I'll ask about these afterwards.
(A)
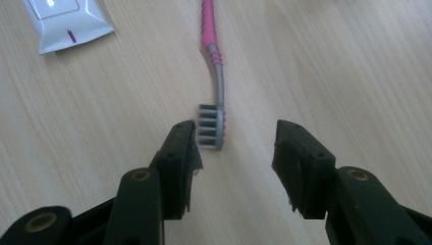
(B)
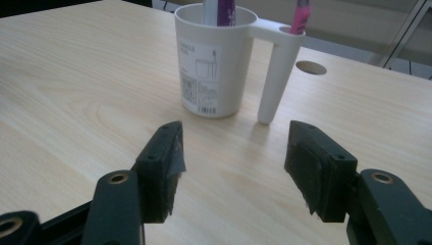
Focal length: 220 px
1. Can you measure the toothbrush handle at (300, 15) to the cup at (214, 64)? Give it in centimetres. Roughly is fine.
About 7 centimeters
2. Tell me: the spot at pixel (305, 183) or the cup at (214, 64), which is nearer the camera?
The spot at pixel (305, 183)
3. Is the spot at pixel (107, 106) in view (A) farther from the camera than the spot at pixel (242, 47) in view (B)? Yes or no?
No
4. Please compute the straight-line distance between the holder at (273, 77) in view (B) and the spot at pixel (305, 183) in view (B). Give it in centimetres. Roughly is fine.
About 13 centimeters
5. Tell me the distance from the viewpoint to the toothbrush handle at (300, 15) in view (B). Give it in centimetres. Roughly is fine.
About 16 centimeters
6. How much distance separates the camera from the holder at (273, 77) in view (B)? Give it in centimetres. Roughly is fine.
About 20 centimeters
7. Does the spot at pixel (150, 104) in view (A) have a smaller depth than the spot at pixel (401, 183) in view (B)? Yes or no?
No
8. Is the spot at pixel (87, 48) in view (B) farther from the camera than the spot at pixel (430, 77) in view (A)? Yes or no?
Yes
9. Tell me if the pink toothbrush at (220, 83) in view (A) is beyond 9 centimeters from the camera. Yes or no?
Yes
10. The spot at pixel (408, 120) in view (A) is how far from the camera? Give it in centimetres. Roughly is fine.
About 17 centimeters
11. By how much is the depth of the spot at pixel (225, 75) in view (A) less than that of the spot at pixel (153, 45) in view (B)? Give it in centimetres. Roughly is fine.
22 centimeters
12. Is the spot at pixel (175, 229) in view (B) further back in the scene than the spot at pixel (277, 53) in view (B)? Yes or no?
No
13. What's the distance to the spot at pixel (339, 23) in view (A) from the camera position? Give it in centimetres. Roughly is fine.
About 17 centimeters
